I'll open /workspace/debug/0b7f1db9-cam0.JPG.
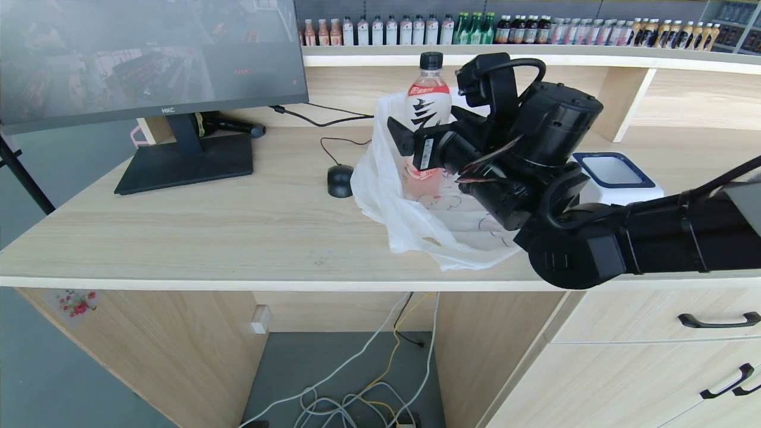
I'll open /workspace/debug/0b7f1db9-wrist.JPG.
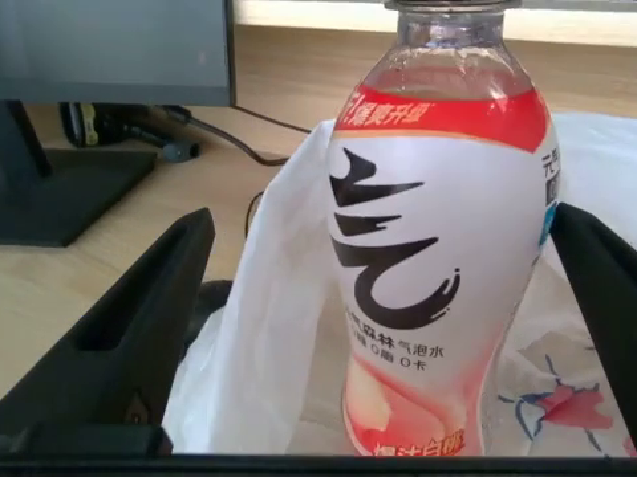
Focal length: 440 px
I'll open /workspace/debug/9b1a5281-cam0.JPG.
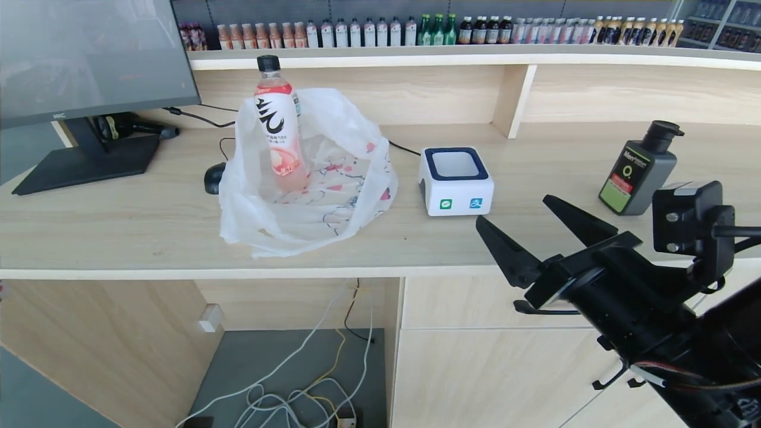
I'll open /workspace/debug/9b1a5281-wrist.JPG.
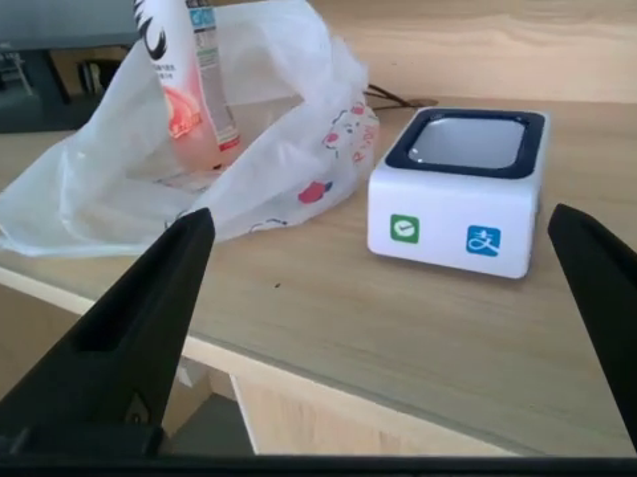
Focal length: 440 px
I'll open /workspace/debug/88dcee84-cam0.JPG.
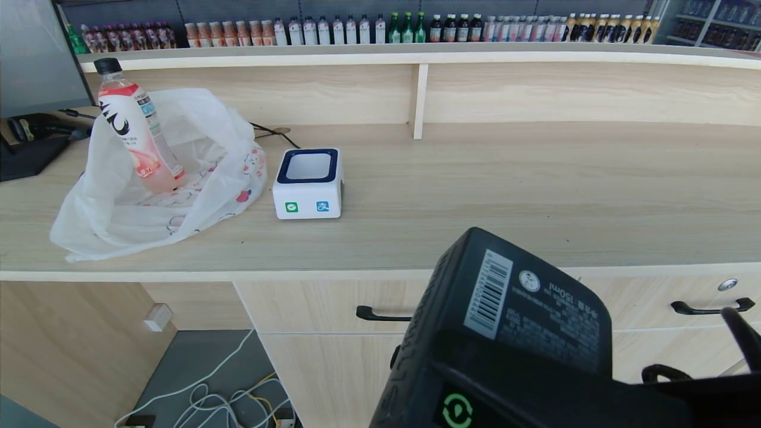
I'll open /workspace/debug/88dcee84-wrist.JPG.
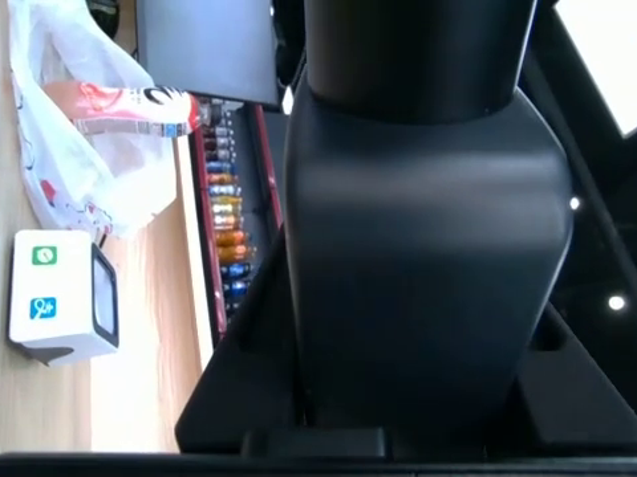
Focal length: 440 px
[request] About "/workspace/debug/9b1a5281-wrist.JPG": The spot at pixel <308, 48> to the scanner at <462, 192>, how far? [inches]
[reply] 11.6 in.
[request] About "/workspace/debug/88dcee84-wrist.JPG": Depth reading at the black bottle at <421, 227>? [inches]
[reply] 2.1 in.
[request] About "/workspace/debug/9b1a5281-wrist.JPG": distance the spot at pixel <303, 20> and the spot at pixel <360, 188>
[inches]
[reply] 8.0 in.
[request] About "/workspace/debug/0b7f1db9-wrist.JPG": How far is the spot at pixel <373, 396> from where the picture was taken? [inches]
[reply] 6.2 in.
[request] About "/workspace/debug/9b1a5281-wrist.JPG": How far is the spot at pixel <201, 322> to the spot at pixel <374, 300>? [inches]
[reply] 4.1 in.
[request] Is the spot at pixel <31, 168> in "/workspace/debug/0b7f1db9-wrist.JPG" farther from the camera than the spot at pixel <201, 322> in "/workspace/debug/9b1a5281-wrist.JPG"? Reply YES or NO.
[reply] YES.
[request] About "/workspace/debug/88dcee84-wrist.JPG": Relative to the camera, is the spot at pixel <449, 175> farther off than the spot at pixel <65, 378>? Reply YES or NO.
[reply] NO.
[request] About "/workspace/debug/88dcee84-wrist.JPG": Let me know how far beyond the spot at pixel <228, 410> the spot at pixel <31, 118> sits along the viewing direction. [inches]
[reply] 13.7 in.
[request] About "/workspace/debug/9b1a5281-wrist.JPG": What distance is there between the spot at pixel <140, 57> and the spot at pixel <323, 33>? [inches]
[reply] 7.5 in.
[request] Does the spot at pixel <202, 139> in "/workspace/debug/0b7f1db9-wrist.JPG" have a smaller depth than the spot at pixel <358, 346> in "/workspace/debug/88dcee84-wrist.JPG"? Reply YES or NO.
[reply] NO.
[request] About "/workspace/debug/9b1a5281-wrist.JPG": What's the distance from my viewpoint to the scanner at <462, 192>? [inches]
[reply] 9.6 in.
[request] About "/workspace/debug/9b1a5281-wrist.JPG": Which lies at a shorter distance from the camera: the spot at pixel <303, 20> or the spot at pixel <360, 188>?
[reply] The spot at pixel <360, 188>.
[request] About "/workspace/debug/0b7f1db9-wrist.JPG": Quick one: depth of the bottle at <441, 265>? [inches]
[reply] 4.4 in.
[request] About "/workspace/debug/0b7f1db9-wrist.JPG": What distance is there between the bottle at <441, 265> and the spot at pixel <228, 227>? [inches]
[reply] 12.5 in.
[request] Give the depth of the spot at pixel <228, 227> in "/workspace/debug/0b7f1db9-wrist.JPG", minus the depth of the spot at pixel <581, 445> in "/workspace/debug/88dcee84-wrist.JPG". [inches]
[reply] 13.6 in.
